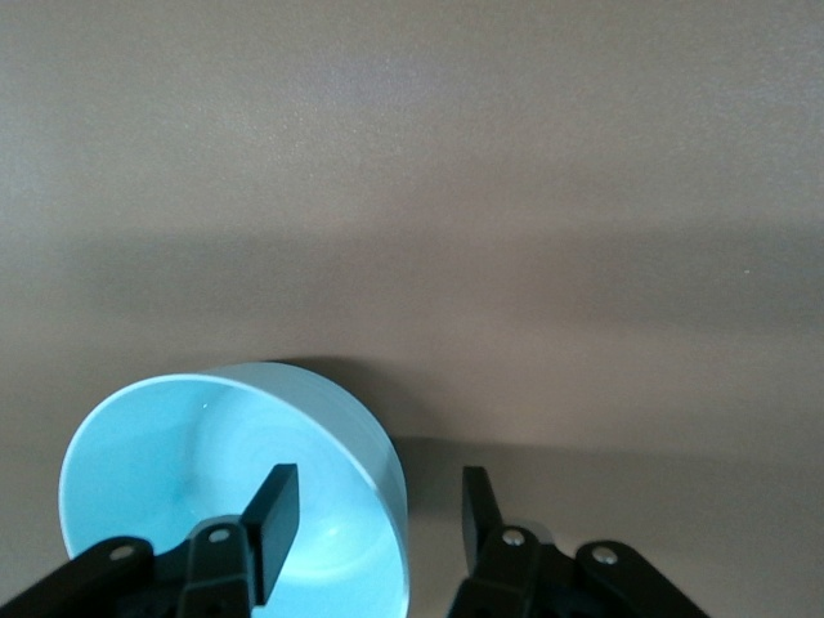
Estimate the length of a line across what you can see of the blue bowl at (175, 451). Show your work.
Physical size ≈ 11.4 cm
Opposite edges: (59, 490), (404, 490)
Apparent size = 404 - 59 = 345 px
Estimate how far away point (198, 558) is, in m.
0.108
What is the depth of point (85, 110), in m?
0.178
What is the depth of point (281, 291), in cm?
17.9
